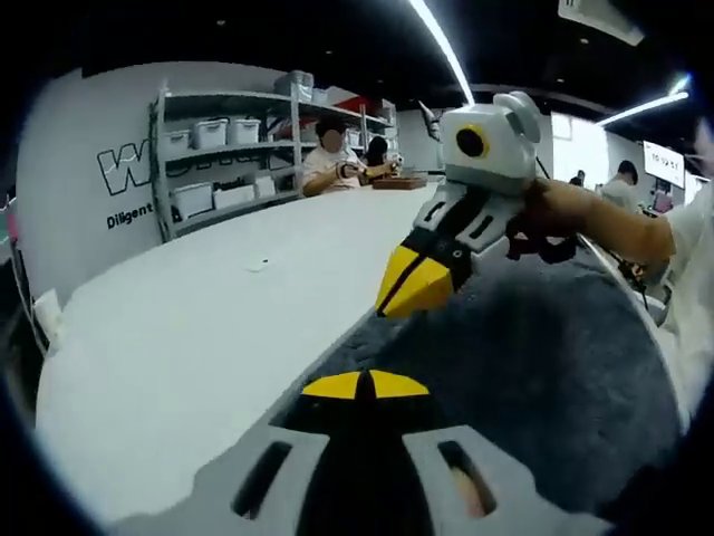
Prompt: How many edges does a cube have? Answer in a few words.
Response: It has twelve edges.

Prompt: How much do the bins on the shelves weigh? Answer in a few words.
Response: Can't tell from the photo.

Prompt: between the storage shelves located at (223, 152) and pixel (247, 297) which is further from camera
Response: The more distant is the storage shelves located at (223, 152).

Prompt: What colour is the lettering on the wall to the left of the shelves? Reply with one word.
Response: Black

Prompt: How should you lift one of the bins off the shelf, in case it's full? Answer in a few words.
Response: Grip firmly, keep it level.

